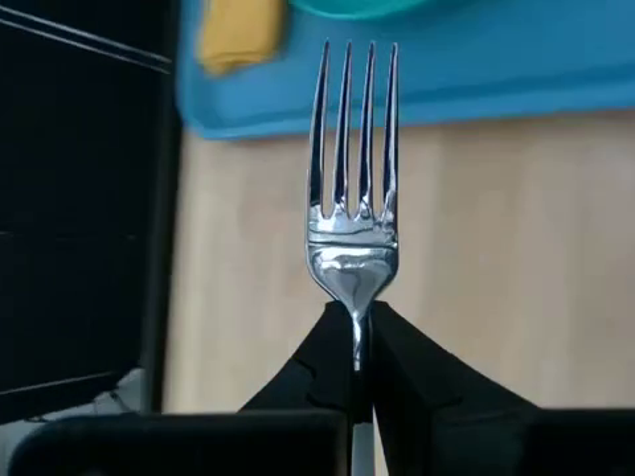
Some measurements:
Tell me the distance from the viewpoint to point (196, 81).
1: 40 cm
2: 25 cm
1

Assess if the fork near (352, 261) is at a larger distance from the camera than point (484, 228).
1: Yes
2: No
2

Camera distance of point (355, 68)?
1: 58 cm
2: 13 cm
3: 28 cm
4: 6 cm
3

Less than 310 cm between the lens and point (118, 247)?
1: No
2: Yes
2

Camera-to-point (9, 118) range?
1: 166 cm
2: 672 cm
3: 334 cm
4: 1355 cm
1

